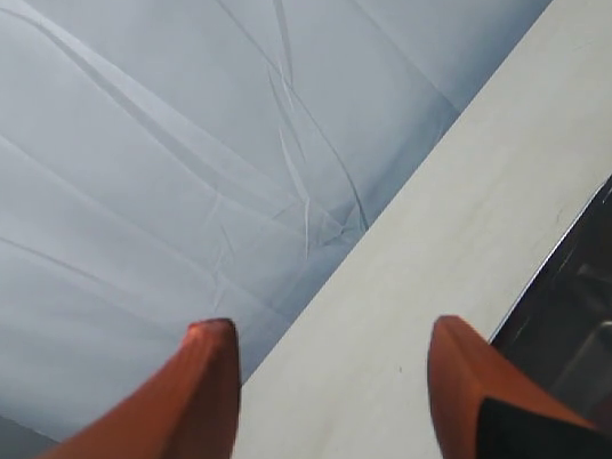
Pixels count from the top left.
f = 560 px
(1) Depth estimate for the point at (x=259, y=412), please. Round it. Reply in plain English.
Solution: Depth: 26 inches.
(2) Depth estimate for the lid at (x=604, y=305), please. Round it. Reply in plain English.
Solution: Depth: 15 inches.
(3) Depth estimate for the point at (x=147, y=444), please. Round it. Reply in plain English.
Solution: Depth: 3 inches.
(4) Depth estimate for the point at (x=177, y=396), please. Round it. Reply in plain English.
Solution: Depth: 3 inches.
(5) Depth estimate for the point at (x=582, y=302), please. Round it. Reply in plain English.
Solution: Depth: 15 inches.
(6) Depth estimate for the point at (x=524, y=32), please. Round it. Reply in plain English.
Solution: Depth: 32 inches.
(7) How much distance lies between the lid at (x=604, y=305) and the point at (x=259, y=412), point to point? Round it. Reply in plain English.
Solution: Straight line: 16 inches.
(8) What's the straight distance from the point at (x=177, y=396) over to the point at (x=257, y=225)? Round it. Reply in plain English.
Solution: Straight line: 26 inches.
